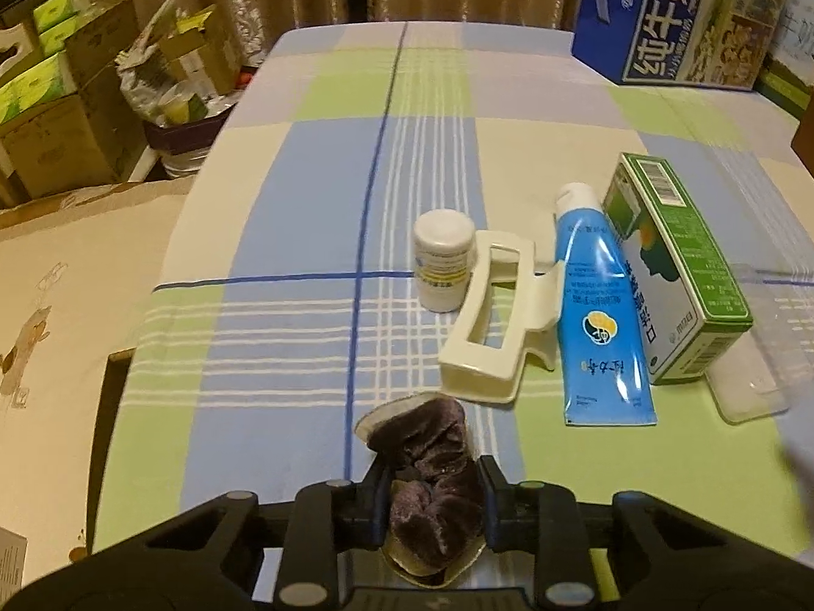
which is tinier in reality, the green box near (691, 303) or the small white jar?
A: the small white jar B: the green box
A
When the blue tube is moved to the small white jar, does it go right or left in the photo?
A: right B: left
B
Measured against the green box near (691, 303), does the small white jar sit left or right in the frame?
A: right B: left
B
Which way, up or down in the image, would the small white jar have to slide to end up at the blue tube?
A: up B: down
B
